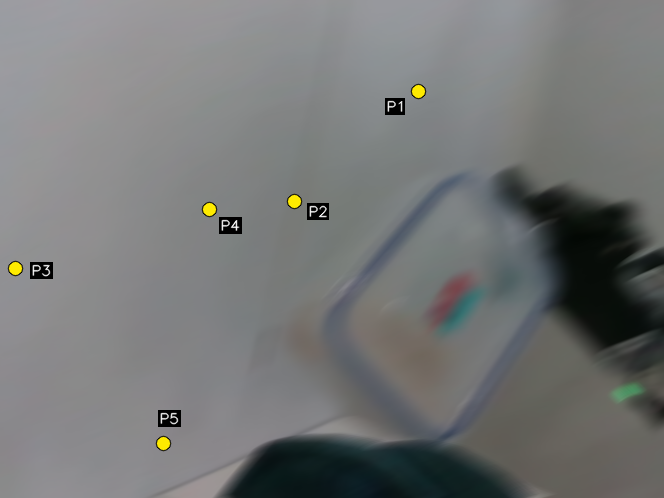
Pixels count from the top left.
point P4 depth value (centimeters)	50.5
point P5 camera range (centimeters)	52.3
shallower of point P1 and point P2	point P2
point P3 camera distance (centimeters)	36.3
